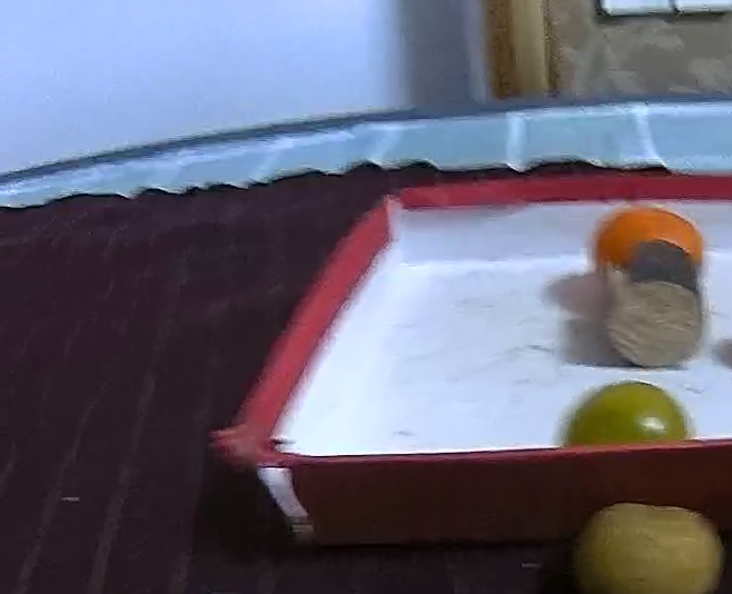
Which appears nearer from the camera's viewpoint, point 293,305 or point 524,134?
point 293,305

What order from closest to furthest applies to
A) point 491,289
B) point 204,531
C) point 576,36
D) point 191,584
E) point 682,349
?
1. point 191,584
2. point 204,531
3. point 682,349
4. point 491,289
5. point 576,36

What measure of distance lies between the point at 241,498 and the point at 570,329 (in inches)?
5.29

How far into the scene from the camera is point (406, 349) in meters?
0.303

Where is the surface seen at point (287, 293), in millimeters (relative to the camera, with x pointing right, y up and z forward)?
(-35, 2, 376)

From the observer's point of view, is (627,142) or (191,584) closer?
(191,584)

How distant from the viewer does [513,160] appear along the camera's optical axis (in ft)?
1.748

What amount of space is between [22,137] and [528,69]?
61.1 cm

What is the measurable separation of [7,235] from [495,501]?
47.0cm

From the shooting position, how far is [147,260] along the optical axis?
0.448m

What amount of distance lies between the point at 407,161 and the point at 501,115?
0.486 feet

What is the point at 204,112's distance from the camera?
98.4 cm

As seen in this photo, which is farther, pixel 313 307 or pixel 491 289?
pixel 491 289

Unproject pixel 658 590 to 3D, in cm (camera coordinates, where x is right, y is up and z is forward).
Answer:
(6.1, -6.2, 16.2)

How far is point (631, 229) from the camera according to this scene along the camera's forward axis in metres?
0.294

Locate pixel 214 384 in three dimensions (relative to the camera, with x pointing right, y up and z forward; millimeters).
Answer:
(-57, -32, 309)

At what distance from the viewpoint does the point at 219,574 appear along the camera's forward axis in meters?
0.213

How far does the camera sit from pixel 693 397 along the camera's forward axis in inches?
9.67

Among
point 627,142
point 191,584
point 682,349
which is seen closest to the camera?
point 191,584

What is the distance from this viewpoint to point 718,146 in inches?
19.93

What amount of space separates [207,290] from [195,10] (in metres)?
0.654

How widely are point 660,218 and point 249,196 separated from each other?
11.20 inches

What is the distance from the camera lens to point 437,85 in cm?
99.4
